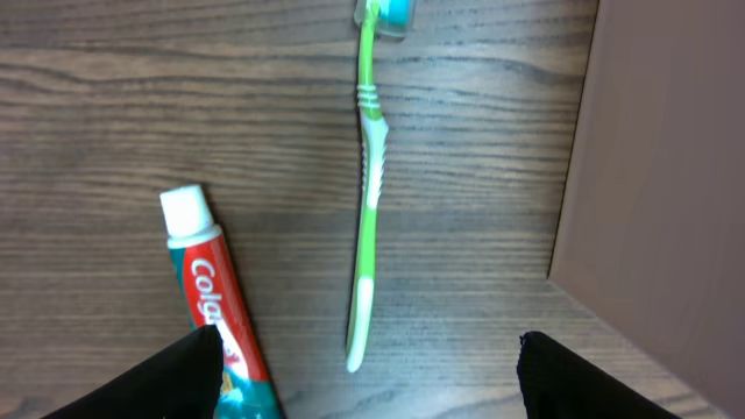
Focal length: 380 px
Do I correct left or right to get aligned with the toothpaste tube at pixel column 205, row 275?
Left

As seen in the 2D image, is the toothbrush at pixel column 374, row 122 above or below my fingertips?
Above

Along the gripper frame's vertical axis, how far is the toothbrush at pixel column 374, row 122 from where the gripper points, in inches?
Up by 1.4in

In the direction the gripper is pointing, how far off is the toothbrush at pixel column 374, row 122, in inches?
3.4in

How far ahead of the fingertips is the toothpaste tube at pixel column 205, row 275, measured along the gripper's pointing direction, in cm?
5.8cm

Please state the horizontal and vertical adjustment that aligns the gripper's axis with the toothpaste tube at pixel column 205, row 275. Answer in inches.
Left by 2.7in, down by 0.8in

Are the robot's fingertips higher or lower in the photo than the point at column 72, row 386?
Higher

